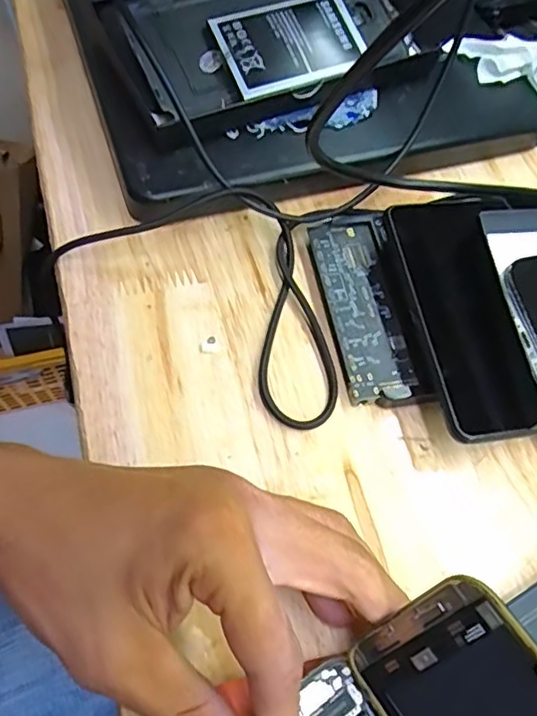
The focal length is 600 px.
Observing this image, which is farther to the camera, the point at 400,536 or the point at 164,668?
the point at 400,536

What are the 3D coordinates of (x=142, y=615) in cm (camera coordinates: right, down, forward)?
(-3.8, 7.7, 18.1)

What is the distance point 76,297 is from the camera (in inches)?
11.56

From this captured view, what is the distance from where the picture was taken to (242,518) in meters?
0.181

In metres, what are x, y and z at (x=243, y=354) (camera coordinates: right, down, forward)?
(-0.012, -0.002, 0.287)

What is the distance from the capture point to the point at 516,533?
0.263 meters

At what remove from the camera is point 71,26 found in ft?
1.262

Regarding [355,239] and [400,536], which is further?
[355,239]

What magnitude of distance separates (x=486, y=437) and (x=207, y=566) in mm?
137

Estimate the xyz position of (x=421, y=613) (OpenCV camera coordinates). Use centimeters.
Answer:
(4.9, 8.1, 19.3)

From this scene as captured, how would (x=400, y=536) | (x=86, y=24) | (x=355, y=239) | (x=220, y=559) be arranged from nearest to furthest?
(x=220, y=559)
(x=400, y=536)
(x=355, y=239)
(x=86, y=24)

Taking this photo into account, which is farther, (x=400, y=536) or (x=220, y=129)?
(x=220, y=129)

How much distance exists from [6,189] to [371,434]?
0.628 metres

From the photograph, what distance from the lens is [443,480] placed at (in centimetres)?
26.9

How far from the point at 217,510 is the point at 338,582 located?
0.052 metres

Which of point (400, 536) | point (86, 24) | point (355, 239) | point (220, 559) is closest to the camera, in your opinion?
point (220, 559)

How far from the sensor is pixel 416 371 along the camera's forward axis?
11.01 inches

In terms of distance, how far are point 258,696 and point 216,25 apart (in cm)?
31.0

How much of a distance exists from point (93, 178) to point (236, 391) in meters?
0.155

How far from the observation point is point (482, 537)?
10.26 inches

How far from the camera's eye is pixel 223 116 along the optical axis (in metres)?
0.310

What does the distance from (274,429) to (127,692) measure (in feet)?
0.404

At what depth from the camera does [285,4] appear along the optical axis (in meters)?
0.326
